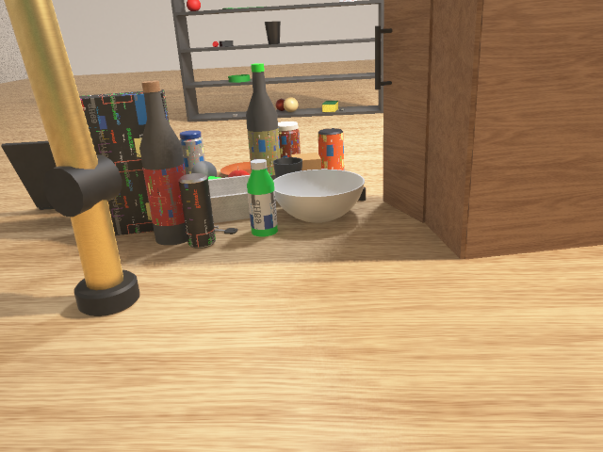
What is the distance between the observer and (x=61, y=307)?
2.533 feet

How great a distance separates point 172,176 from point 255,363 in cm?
44.5

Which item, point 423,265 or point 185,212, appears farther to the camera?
point 185,212

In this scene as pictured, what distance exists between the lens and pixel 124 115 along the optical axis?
3.142 feet

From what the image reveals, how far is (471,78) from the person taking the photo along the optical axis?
744 millimetres

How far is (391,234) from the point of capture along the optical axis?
966 millimetres

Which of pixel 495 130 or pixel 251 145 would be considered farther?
pixel 251 145

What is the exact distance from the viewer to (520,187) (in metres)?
0.81

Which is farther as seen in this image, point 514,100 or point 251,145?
point 251,145

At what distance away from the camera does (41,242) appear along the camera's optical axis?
102.5 cm

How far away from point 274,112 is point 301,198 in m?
0.33

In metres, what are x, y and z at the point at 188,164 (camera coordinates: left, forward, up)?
(0.306, 1.376, 0.168)

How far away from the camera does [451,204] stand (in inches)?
33.99

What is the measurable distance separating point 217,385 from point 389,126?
671mm

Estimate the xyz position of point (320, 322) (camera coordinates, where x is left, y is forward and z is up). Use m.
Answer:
(-0.026, 0.693, -0.132)

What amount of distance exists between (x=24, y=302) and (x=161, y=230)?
265 millimetres

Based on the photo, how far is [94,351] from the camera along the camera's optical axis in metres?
0.66
